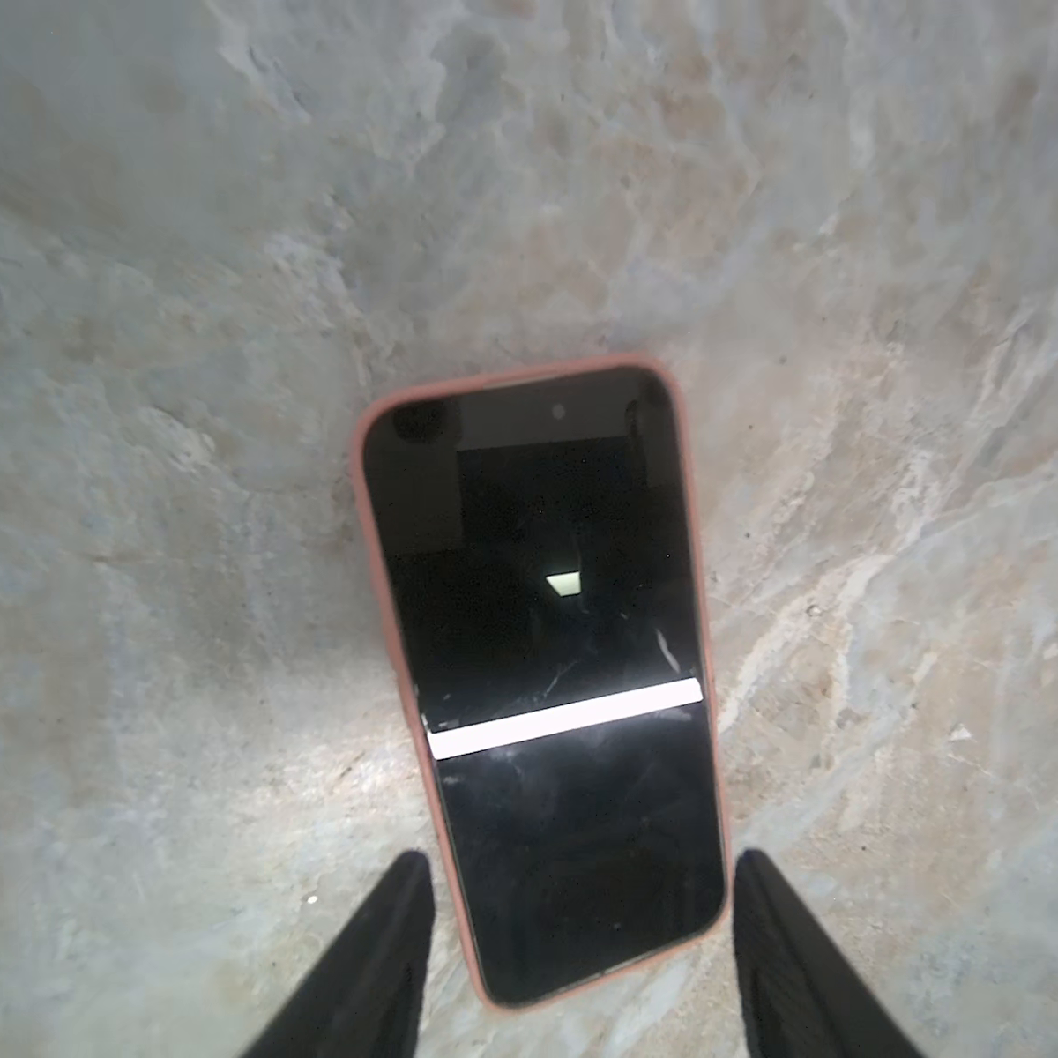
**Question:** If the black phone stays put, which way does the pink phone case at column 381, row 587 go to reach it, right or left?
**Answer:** Right

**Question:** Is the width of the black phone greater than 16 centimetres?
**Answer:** No

